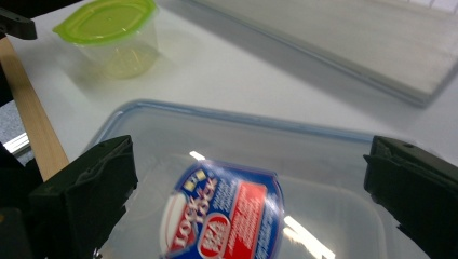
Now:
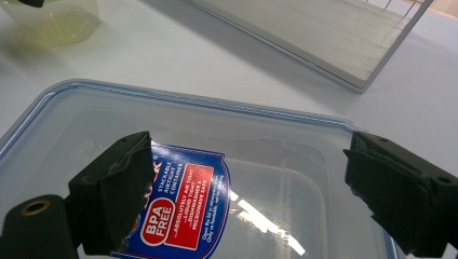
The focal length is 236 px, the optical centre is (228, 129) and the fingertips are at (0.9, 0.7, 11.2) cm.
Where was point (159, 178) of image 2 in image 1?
[215, 195]
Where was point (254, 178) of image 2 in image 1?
[308, 198]
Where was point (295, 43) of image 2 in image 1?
[347, 56]
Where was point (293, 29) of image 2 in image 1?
[344, 42]
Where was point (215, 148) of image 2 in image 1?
[267, 166]
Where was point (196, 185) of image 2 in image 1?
[249, 203]
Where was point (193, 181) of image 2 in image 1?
[247, 199]
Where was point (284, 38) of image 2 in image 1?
[335, 51]
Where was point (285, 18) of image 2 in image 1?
[336, 31]
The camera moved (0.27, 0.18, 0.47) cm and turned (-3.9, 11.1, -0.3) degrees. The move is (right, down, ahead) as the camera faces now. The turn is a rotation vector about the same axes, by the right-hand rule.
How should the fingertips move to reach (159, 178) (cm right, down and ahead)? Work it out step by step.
Match in image 1: (215, 195)
Lens distortion: small
Without the rotation = (215, 195) rotated by (3.9, -11.1, 0.3) degrees = (168, 179)
Disparity in x = 168 - 159 = 9 px, too small to triangulate
Estimated depth ≈ 9.4 cm
Right of the camera = (x - centre x) * depth / focal length = (159 - 228) * 9.4 / 236 = -2.7 cm
Down from the camera = (y - centre y) * depth / focal length = (178 - 129) * 9.4 / 236 = 2.0 cm
Offset = (right, down, depth) - fingertips = (-2.7, 2.0, 9.4) - (0.9, 0.7, 11.2) = (-3.6, 1.3, -1.8) cm
Between the fingers? maybe
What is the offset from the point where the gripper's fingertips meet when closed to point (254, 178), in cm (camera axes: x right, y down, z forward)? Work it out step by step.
Match in image 1: (308, 198)
Lens distortion: small
Without the rotation = (308, 198) rotated by (3.9, -11.1, 0.3) degrees = (258, 178)
Disparity in x = 258 - 254 = 4 px, too small to triangulate
Estimated depth ≈ 18.7 cm
Right of the camera = (x - centre x) * depth / focal length = (254 - 228) * 18.7 / 236 = 2.1 cm
Down from the camera = (y - centre y) * depth / focal length = (178 - 129) * 18.7 / 236 = 3.9 cm
Offset = (right, down, depth) - fingertips = (2.1, 3.9, 18.7) - (0.9, 0.7, 11.2) = (1.2, 3.2, 7.5) cm
Between the fingers? no
